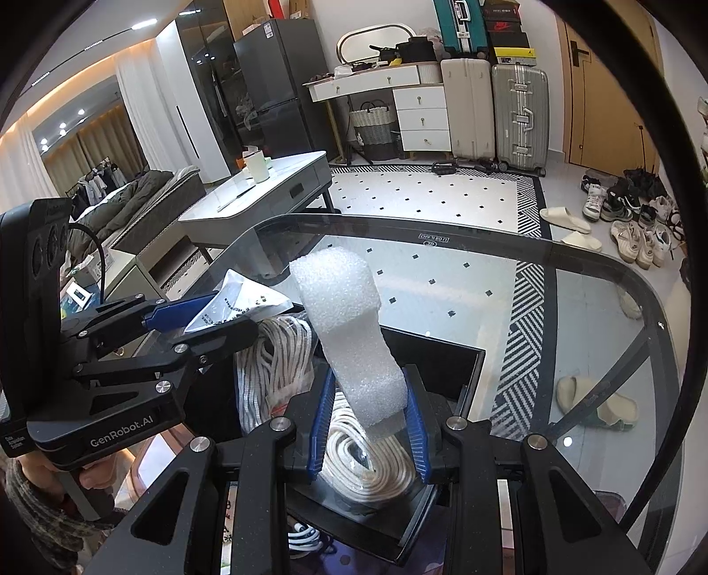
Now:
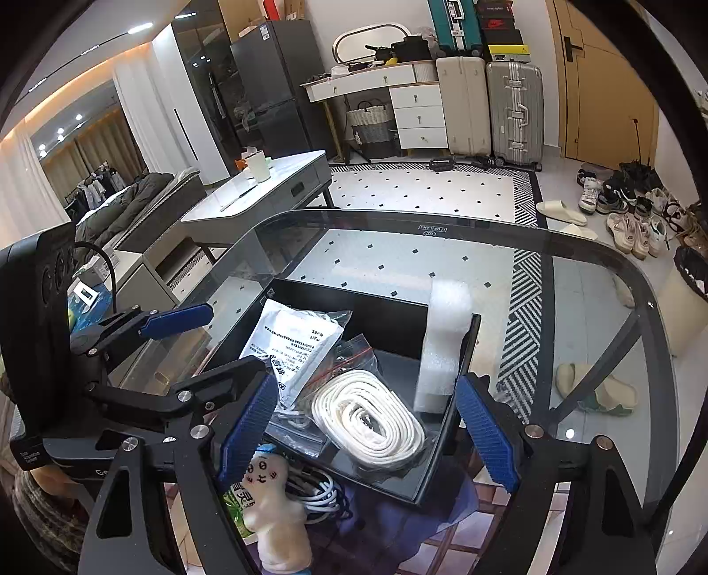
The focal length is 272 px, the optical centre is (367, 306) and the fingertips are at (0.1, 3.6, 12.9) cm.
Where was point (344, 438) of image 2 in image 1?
[328, 471]
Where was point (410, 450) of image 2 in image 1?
[400, 488]
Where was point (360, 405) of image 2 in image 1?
[348, 434]
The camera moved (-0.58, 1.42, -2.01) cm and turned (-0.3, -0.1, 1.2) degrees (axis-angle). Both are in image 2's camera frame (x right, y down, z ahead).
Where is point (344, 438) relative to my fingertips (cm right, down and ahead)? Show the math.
In image 1: (328, 471)
Lens distortion: too large to triangulate
Estimated depth ≈ 16.5 cm
Right of the camera ≈ -1.5 cm
Down from the camera ≈ 8.7 cm
Offset = (right, down, depth) - fingertips = (-1.5, 8.7, 16.5) - (0.1, 3.6, 12.9) = (-1.6, 5.1, 3.6) cm
Between the fingers? no
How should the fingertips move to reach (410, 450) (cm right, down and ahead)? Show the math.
In image 1: (400, 488)
Lens distortion: too large to triangulate
Estimated depth ≈ 16.0 cm
Right of the camera ≈ 2.9 cm
Down from the camera ≈ 9.5 cm
Offset = (right, down, depth) - fingertips = (2.9, 9.5, 16.0) - (0.1, 3.6, 12.9) = (2.8, 5.9, 3.1) cm
Between the fingers? no
